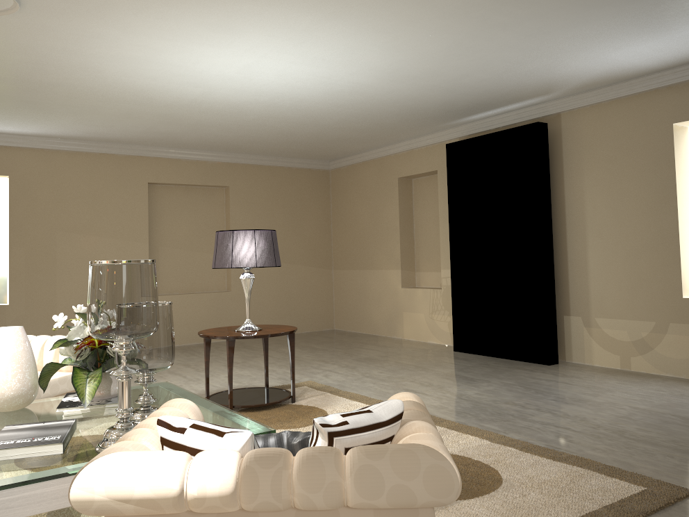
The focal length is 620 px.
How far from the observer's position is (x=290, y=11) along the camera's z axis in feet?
11.1

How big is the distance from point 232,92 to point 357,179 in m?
3.34

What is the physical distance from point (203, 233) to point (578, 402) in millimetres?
5111

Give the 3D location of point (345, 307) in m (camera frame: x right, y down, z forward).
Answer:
(0.01, 0.66, 8.43)

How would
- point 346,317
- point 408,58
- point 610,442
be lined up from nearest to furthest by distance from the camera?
point 610,442 < point 408,58 < point 346,317

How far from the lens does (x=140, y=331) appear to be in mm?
2229

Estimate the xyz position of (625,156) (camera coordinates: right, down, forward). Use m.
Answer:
(2.31, -0.84, 5.02)

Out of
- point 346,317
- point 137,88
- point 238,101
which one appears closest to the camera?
point 137,88

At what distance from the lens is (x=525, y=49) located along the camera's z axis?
13.5 feet

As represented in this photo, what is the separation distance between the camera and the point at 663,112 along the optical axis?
15.5ft

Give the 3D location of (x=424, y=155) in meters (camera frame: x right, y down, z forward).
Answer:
(0.92, -1.19, 7.03)

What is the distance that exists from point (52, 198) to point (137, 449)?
591 cm

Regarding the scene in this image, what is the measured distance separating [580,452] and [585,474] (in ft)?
1.20

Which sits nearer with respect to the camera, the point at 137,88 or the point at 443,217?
the point at 137,88

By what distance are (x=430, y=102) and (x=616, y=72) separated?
1545 millimetres

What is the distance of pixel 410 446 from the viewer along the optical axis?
140 cm

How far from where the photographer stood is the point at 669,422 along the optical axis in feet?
11.6

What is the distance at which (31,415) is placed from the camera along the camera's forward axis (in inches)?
216

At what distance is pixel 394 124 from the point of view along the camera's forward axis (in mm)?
6335

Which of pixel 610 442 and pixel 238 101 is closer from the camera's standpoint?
pixel 610 442

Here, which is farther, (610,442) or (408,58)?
(408,58)

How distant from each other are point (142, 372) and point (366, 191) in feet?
18.9

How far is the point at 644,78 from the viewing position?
189 inches
